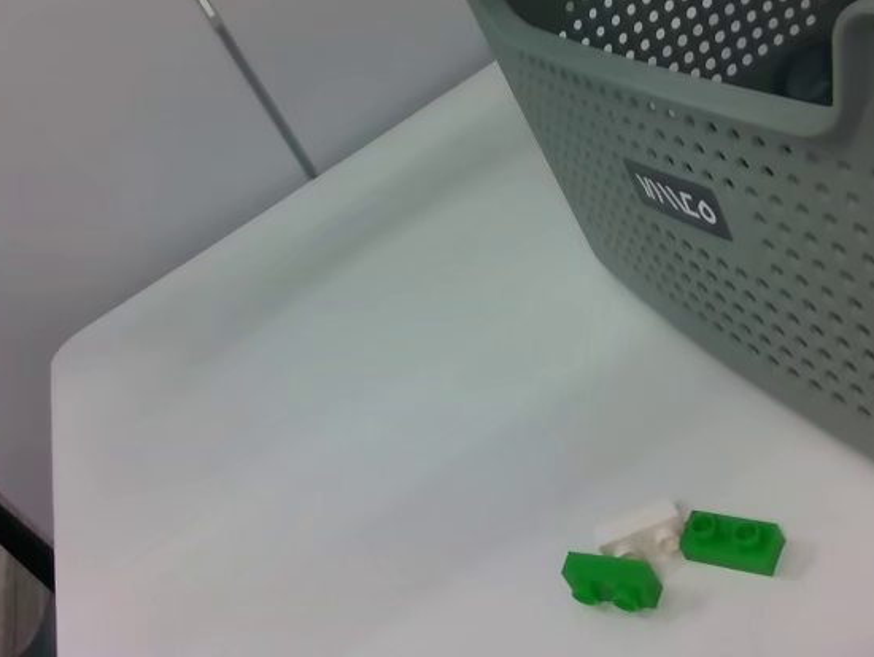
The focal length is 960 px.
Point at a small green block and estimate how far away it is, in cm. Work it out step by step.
Pixel: (723, 541)
Opposite edges: (683, 533), (780, 551)
Size in the image = sqrt((780 - 683)**2 + (551 - 533)**2) = 99 px
Physical size ~ 3.3 cm
Depth = focal length * physical size / size in the image = 960 * 3.3 / 99 = 32.0 cm
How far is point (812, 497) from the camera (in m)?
0.341
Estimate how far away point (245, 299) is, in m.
0.668
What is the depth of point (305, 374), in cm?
55.7
